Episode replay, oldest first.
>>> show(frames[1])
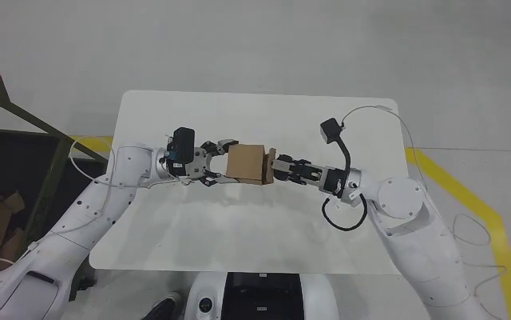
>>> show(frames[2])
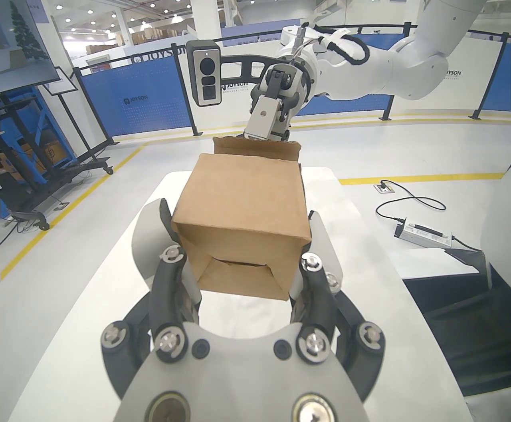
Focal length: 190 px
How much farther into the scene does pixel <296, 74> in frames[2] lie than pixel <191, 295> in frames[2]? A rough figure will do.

110 millimetres behind.

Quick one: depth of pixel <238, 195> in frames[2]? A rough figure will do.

Approximately 116 millimetres.

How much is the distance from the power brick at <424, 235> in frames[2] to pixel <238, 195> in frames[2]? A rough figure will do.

It's about 1404 millimetres.

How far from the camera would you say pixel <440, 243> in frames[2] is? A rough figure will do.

The depth is 994 millimetres.

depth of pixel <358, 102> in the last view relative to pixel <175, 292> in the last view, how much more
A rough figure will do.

About 2595 millimetres.

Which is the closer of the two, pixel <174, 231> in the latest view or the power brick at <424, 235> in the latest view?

Pixel <174, 231> in the latest view, it seems.

